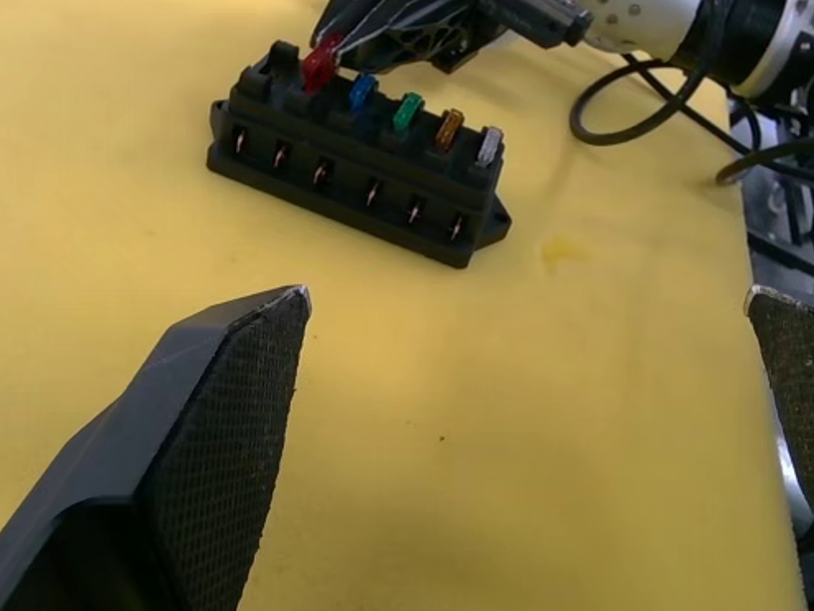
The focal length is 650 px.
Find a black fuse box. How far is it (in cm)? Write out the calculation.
Location: (381, 179)
Opposite edges: (229, 98), (506, 211)
Span in the image = √((506 - 229)² + (211 - 98)²) = 299 px
Actual span ≈ 10.5 cm
Distance = focal length · actual span / span in the image = 650 · 10.5 / 299 = 22.8 cm
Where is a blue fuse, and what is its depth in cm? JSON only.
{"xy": [363, 86], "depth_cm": 22.2}
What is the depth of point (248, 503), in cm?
7.8
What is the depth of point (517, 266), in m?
0.241
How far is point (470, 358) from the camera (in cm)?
20.3
